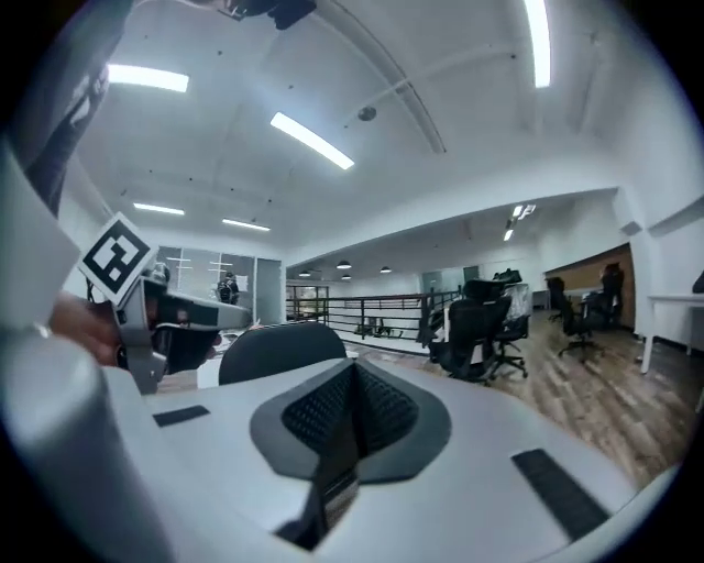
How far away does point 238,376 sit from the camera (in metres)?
0.35

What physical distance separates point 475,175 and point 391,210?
5.403 ft

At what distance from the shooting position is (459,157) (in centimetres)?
219.8

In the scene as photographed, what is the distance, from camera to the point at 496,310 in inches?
38.16

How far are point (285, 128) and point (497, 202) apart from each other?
2.98 metres

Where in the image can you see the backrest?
(279, 350)

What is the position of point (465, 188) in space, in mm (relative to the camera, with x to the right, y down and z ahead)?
(1813, -1430, 2175)

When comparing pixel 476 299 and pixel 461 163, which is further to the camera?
pixel 461 163

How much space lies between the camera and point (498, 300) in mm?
942

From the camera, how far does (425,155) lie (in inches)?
102.03

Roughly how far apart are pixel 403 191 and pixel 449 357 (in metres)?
2.94

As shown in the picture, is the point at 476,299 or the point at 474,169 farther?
the point at 474,169

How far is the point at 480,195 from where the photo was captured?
2.02m

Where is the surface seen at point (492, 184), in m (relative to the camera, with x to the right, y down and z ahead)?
(2.123, -1.424, 1.885)

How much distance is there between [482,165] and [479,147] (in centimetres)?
36.8

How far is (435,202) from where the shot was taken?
2.53 m

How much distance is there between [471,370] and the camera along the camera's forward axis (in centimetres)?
105.7
